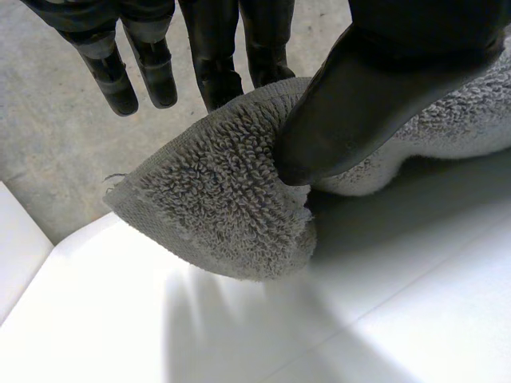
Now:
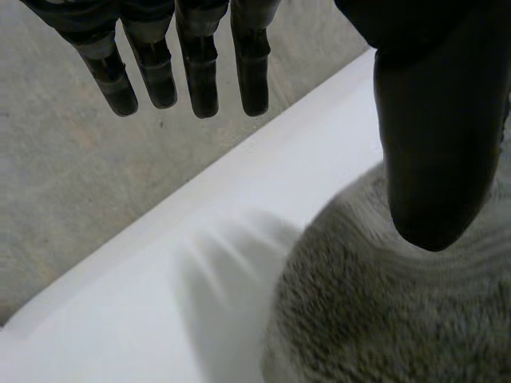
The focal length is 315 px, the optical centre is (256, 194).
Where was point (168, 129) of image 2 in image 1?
[197, 117]
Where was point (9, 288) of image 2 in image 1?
[62, 219]
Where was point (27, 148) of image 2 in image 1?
[92, 117]
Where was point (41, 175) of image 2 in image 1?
[98, 139]
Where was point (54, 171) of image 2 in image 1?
[108, 137]
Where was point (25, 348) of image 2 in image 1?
[77, 254]
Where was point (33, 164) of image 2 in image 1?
[94, 130]
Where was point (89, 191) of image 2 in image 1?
[131, 156]
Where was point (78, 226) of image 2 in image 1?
[118, 181]
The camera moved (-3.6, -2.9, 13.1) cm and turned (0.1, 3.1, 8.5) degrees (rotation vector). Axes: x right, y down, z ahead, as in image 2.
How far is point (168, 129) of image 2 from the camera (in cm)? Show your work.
Same point in image 1: (197, 117)
Lens distortion: small
Without the rotation = (197, 117) rotated by (-0.1, -3.1, -8.5) degrees = (168, 128)
Parallax in y = 128 - 129 = -1 px, too small to triangulate
Depth ≈ 50.2 cm
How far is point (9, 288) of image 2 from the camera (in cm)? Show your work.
Same point in image 1: (62, 219)
Lens distortion: small
Without the rotation = (62, 219) rotated by (-0.1, -3.1, -8.5) degrees = (44, 251)
Parallax in y = 251 - 288 = -37 px
Pixels from centre = 251 - 194 = 57 px
Depth = (focal length · move down - pixels from centre · move ahead) / parallax = (315 · (-2.9) - 57 · 13.1) / (-37) = (-913.5 - 746.7) / (-37) = -1660.2 / (-37) = 44.9 cm
